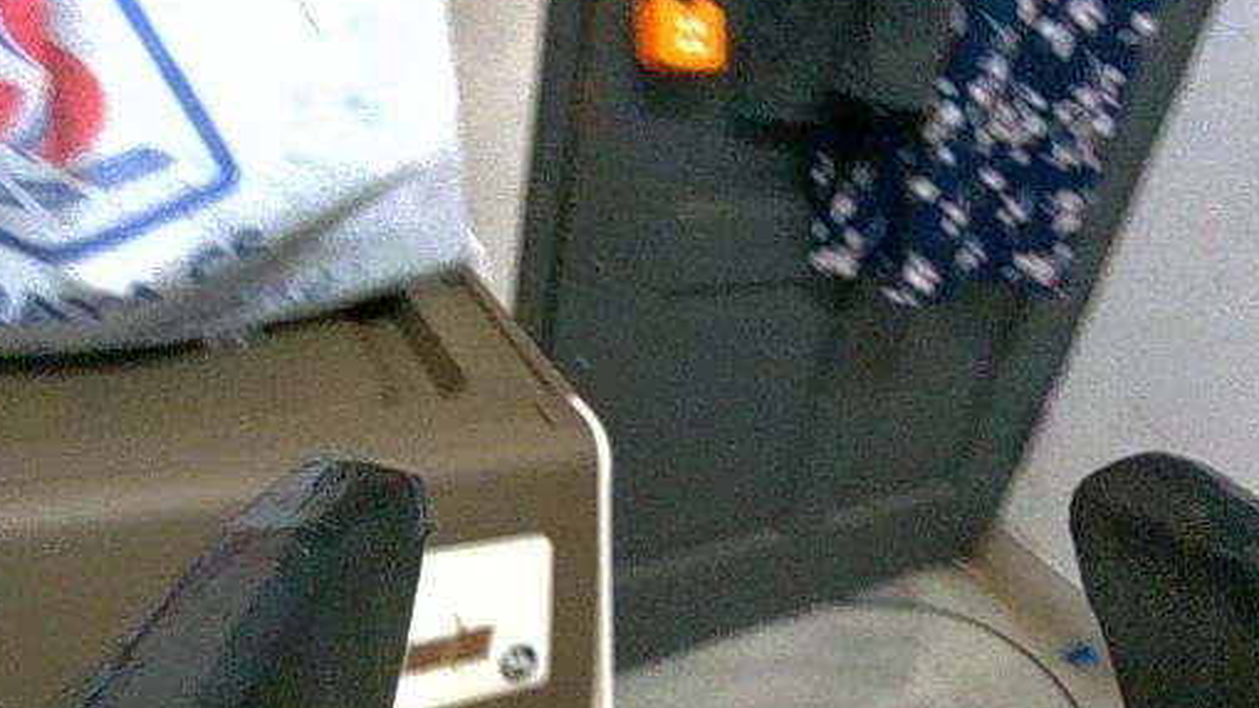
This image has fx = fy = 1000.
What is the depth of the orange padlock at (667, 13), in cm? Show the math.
Real size ≈ 6.6 cm
Edge pixels: (634, 13), (723, 13)
Size in the image = 723 − 634 = 89 px
Distance from the camera = focal length × real size / size in the image = 1000 × 6.6 / 89 = 74.2 cm
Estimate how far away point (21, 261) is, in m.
0.268
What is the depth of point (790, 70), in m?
0.815
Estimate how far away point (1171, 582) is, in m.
0.084
